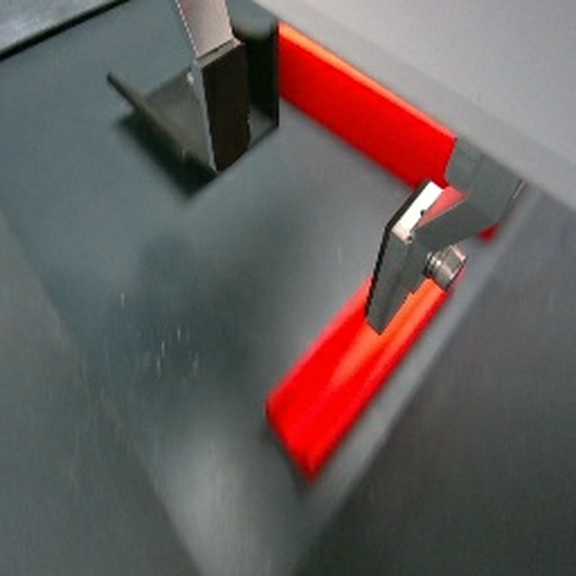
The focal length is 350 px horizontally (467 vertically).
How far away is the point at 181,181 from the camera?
0.307 m

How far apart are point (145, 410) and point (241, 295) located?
3.37 inches

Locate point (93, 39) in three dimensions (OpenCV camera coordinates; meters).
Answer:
(-0.226, -0.224, 0.417)

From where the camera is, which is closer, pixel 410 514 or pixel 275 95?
pixel 410 514

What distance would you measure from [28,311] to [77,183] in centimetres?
11.7

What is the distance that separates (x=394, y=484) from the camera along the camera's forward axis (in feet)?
0.564

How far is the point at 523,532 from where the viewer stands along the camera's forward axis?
0.124m

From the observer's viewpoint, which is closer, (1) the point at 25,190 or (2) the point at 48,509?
(2) the point at 48,509

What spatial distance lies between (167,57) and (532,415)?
1.370ft

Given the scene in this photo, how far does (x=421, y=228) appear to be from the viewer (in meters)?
0.102

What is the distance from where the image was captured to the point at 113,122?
1.134ft

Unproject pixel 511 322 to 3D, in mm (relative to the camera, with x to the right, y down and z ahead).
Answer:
(134, 15, 202)

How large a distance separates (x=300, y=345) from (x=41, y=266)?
204 millimetres

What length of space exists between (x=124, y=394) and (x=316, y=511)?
12.9cm

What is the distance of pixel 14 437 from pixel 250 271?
156 mm

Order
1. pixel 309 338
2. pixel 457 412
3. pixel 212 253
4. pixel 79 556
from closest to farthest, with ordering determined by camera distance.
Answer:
pixel 79 556 → pixel 457 412 → pixel 309 338 → pixel 212 253

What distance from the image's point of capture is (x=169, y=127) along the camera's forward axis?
0.284 m

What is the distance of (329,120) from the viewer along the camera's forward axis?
0.330 meters

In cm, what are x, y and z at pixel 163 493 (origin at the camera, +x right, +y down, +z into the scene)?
(-6.6, 8.7, 19.6)

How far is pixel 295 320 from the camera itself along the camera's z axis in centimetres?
24.5

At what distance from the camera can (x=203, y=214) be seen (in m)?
0.289

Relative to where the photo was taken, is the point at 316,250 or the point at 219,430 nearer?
the point at 219,430

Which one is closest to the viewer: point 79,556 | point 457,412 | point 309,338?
point 79,556
